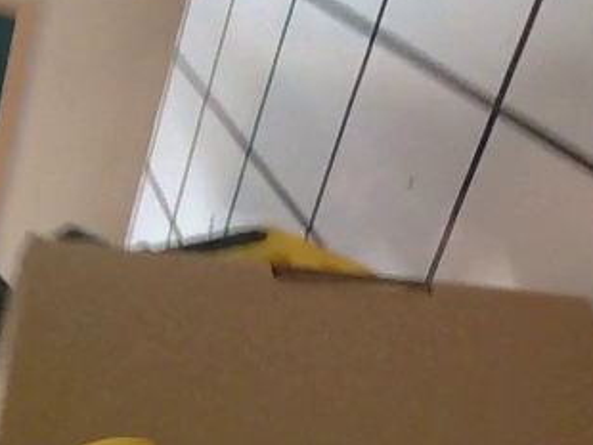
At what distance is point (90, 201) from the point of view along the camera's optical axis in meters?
0.734

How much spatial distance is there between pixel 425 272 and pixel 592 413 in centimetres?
11.3

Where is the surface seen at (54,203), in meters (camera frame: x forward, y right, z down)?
(0.727, -0.218, -0.018)

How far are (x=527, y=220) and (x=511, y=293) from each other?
52 millimetres

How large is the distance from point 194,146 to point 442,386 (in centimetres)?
41.4

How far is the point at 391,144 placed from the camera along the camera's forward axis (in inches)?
12.44

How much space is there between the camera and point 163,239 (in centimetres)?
59.5

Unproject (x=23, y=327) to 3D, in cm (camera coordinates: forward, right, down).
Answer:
(14.3, -4.8, 1.9)

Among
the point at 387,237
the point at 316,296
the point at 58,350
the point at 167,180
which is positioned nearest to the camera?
the point at 58,350

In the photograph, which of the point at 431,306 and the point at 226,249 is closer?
the point at 431,306

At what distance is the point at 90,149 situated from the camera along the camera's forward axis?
711 mm

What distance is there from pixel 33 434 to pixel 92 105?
1.946 feet

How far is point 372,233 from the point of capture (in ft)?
1.055

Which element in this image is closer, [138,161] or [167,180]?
[167,180]

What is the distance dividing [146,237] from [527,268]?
17.71 inches

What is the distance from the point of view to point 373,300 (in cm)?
17.3

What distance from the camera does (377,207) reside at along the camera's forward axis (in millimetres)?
320

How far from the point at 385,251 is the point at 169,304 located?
167 mm

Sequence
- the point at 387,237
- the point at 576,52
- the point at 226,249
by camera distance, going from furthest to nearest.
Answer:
the point at 387,237, the point at 576,52, the point at 226,249

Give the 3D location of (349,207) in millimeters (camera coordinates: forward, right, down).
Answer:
(343, 24, -7)

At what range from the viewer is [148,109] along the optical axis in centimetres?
68.6

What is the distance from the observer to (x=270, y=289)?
16.5 centimetres

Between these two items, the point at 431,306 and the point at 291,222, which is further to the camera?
the point at 291,222
